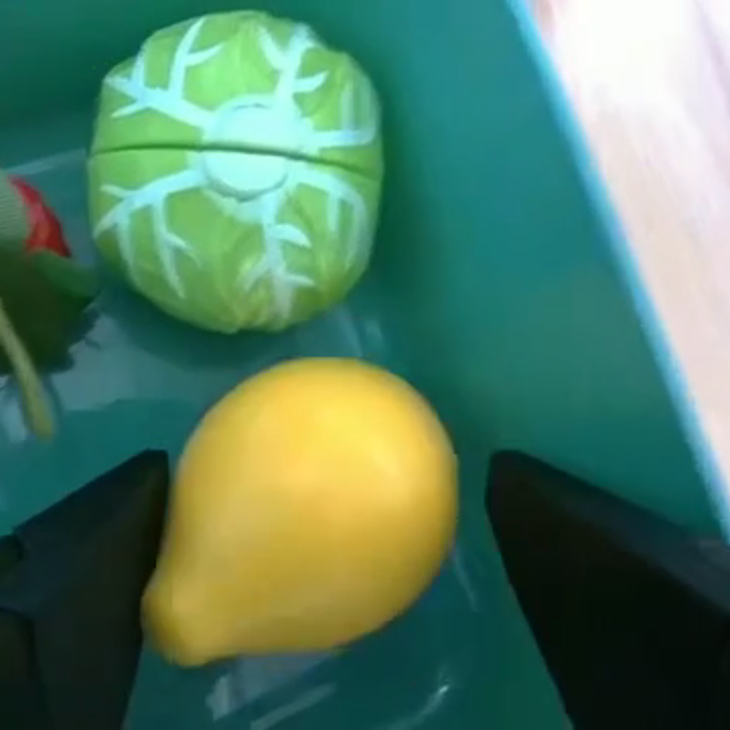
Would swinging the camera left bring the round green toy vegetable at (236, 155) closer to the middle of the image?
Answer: yes
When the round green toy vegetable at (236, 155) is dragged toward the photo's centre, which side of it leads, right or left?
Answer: right
